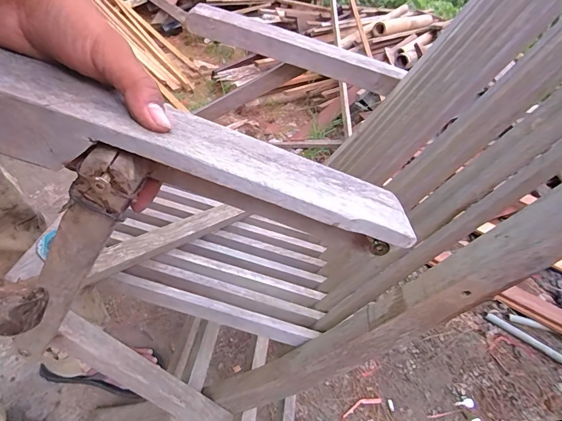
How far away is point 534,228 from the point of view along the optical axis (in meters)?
0.27

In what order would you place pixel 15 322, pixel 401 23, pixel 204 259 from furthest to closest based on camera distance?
pixel 401 23, pixel 204 259, pixel 15 322

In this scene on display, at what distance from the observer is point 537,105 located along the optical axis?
33.7 cm

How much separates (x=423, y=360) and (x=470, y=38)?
2.476 feet

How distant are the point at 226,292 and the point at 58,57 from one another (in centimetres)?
32.8

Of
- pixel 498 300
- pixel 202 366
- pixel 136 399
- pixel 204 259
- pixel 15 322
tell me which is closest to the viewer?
pixel 15 322

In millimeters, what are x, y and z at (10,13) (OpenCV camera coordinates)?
(-168, -122, 214)

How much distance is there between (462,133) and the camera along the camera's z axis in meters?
0.41

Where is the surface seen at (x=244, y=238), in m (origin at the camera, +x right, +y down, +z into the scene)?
(-0.056, 0.043, 0.544)

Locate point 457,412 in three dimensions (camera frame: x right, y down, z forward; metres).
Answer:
(0.399, 0.460, 0.852)

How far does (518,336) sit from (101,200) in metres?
1.18

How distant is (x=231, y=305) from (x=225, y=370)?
45.5 cm

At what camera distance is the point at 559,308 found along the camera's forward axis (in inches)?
43.66

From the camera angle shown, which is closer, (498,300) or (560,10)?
(560,10)

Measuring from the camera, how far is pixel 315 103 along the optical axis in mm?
1873

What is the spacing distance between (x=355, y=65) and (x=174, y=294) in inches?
19.08

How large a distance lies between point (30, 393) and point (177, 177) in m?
0.77

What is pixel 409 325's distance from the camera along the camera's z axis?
0.35 meters

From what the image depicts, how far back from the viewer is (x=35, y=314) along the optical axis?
0.564 feet

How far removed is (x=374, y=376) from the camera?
87.1 centimetres

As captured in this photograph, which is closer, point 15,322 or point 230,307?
point 15,322

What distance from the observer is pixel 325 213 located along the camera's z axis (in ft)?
0.69
